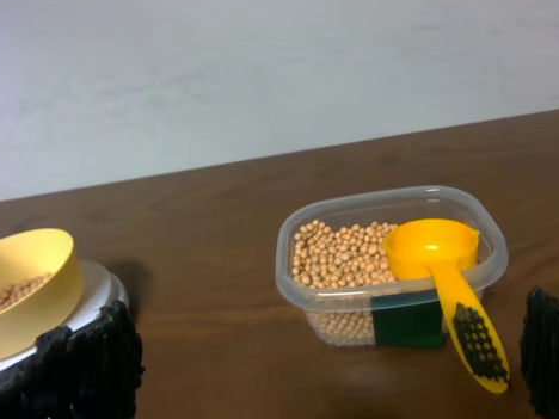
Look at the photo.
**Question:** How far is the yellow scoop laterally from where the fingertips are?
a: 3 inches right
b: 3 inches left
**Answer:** a: 3 inches right

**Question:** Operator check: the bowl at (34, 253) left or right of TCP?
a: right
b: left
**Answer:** b: left

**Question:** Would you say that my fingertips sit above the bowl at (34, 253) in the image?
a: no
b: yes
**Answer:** a: no

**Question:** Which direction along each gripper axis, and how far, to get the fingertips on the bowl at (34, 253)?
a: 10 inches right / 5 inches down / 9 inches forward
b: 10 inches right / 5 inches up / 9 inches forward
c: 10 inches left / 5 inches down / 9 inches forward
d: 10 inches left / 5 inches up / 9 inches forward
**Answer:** c: 10 inches left / 5 inches down / 9 inches forward

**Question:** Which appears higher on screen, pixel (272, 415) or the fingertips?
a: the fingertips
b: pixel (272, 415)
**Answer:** a: the fingertips

